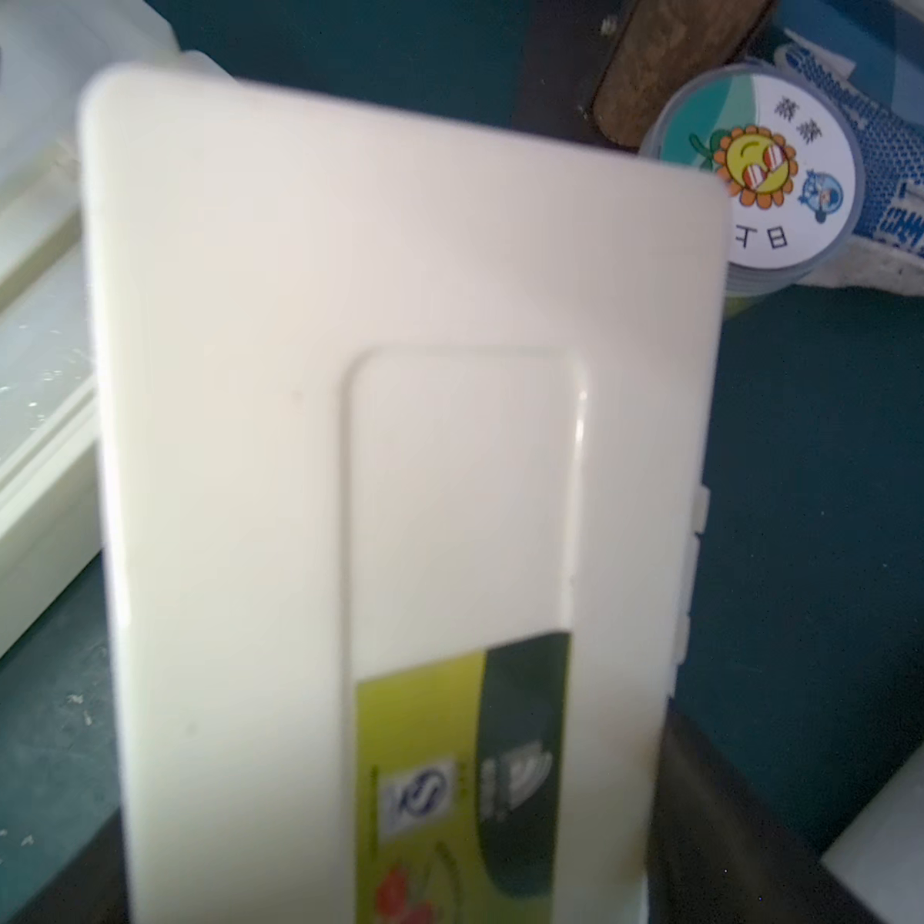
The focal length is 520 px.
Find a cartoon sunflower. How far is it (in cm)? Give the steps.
Position in the image: (757, 159)
Edges: (720, 139), (791, 191)
Apparent size = sqrt((791 - 720)^2 + (191 - 139)^2) = 88 px
Actual size ≈ 3.3 cm
Distance = focal length * actual size / apparent size = 520 * 3.3 / 88 = 19.5 cm
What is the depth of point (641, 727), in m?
0.077
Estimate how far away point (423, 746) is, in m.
0.064
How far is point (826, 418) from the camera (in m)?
0.273
